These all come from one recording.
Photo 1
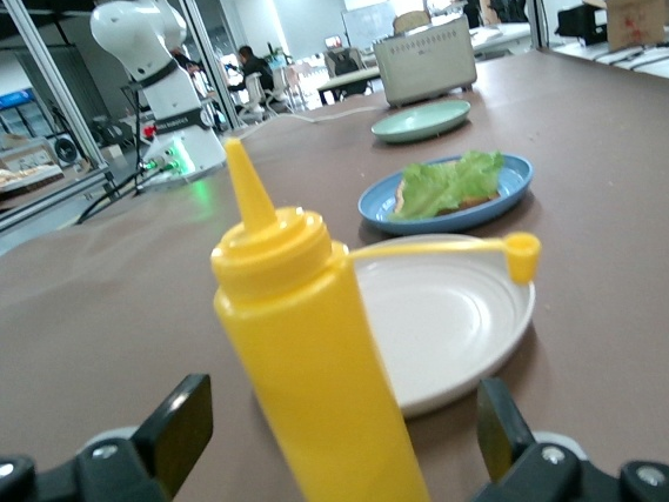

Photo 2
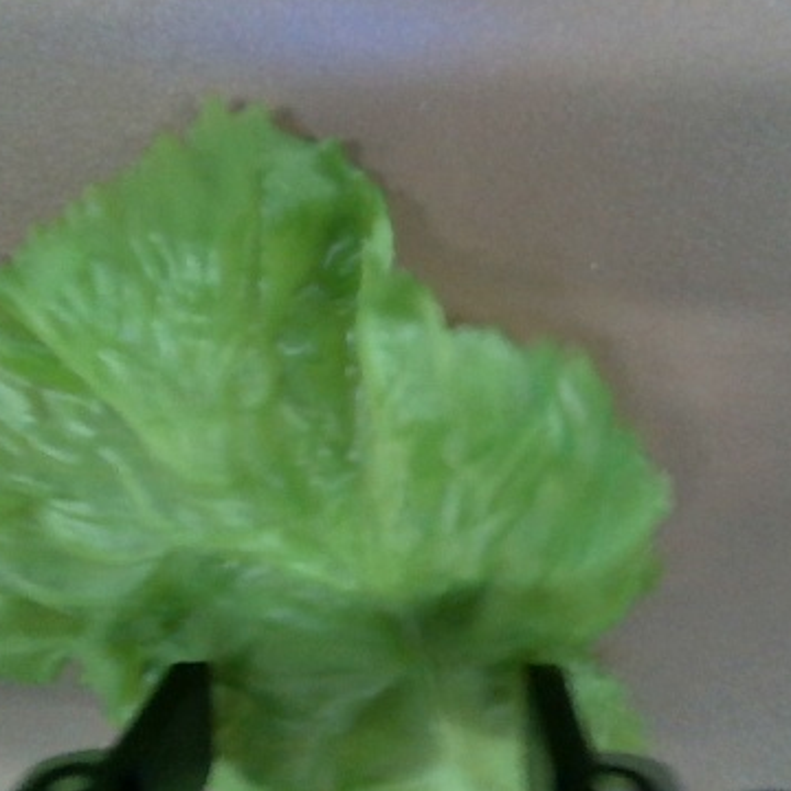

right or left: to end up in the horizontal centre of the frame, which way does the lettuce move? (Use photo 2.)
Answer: right
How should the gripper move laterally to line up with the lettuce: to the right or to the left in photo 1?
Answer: right
